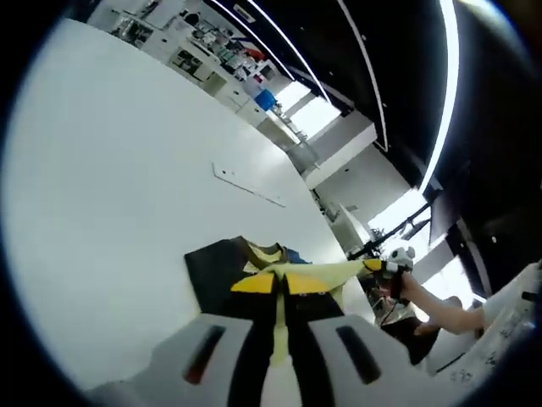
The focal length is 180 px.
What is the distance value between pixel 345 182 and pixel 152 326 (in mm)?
5499

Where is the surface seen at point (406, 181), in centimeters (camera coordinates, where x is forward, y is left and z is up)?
(415.2, -367.1, 48.6)

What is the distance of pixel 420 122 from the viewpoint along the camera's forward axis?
7.435ft

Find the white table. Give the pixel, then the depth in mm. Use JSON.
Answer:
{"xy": [127, 195], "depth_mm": 169}

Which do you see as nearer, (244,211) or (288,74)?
(244,211)

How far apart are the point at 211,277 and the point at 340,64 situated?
4.657m

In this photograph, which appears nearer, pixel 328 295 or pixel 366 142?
pixel 328 295

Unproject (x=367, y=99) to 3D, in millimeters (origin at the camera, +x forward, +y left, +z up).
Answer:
(3459, -2188, 2412)

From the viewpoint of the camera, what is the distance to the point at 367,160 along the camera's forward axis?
4908mm

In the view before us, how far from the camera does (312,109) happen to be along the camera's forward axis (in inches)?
231.73

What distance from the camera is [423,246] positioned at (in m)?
3.311

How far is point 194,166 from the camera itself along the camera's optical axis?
0.330m

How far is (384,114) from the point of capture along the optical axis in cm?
328.1

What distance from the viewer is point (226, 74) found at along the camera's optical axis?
2080 millimetres

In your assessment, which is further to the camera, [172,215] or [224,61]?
[224,61]

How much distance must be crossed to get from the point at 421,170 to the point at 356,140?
76.11 inches

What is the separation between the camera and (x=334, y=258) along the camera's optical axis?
0.682 meters

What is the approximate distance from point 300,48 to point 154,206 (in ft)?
18.687
